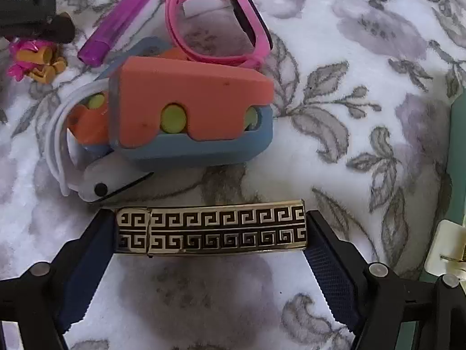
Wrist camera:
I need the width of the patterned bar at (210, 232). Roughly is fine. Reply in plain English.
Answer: For the patterned bar at (210, 232), the width is 2 centimetres.
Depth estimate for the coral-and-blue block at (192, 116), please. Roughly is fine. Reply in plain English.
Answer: In this image, the depth of the coral-and-blue block at (192, 116) is roughly 10 centimetres.
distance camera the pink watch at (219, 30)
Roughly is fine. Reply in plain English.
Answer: From the lens, the pink watch at (219, 30) is about 17 centimetres away.
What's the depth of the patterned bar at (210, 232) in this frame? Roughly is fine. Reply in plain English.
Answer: By my estimate, the patterned bar at (210, 232) is 10 centimetres from the camera.
